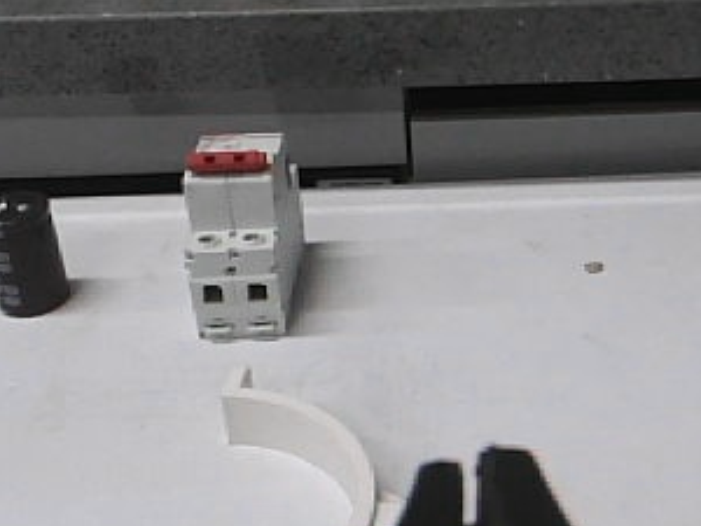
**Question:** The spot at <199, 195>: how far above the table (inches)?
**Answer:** It's 2.4 in up.

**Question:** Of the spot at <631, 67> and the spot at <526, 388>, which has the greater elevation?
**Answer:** It's the spot at <631, 67>.

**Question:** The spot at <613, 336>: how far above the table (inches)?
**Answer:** It's 0.0 in up.

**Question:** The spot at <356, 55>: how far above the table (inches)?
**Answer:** Its height is 3.0 in.

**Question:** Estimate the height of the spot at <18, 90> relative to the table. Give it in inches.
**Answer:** It's 2.5 in up.

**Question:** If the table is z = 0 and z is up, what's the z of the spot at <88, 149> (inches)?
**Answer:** Its height is 1.1 in.

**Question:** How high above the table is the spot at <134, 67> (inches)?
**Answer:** It's 2.9 in up.

